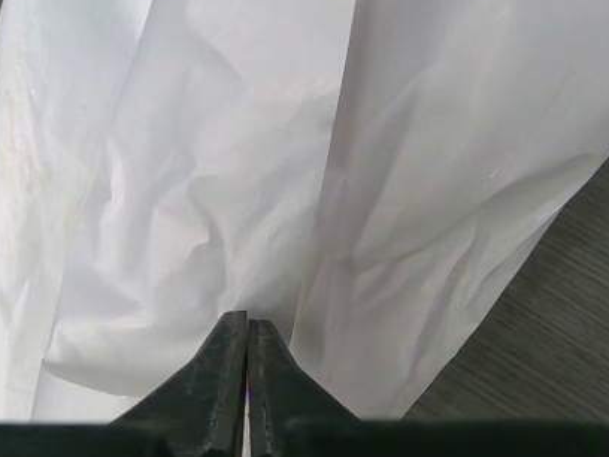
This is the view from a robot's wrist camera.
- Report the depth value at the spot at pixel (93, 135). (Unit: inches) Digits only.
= 7.8
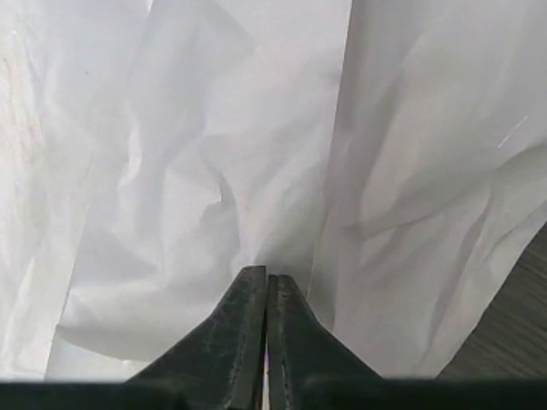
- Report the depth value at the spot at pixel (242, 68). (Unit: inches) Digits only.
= 6.2
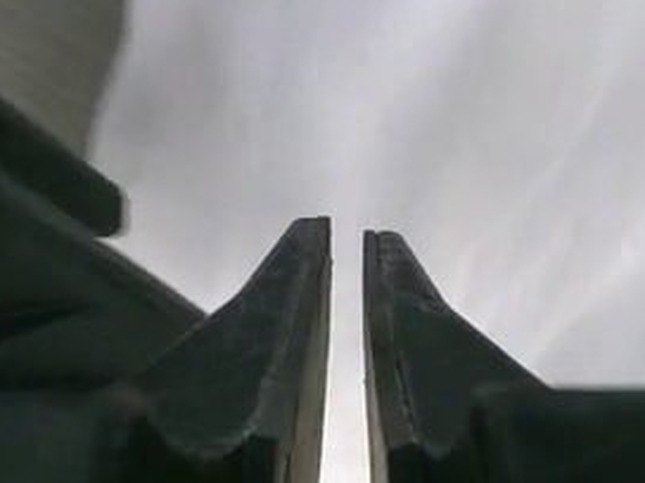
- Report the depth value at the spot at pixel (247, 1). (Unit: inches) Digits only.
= 13.6
